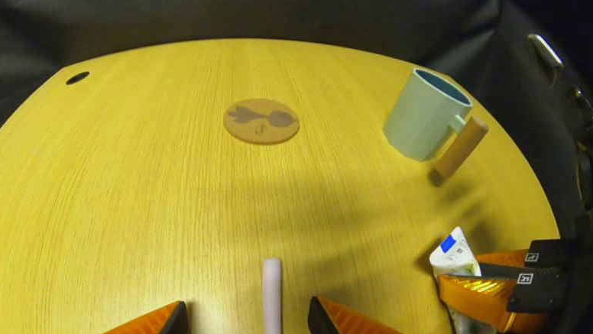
- What's the distance to the yellow desktop located at (102,192) from the camera position (mm)? Roughly is fine. Spell it out.
- One hundred fifty-five millimetres
- What's the distance to the coaster located at (261,121) from the camera position (mm)? Roughly is fine. Spell it out.
- Two hundred forty-five millimetres
- What's the distance to the spot at (335,245) from the camera position (mm)? Roughly is fine. Spell it out.
- One hundred seventy-one millimetres
- What's the distance to the spot at (134,78) from the camera position (mm)? Roughly is fine. Spell it out.
- Two hundred eighty-three millimetres
- What's the distance to the spot at (241,229) from the camera position (mm)? Roughly is fine. Spell it out.
- One hundred sixty-three millimetres
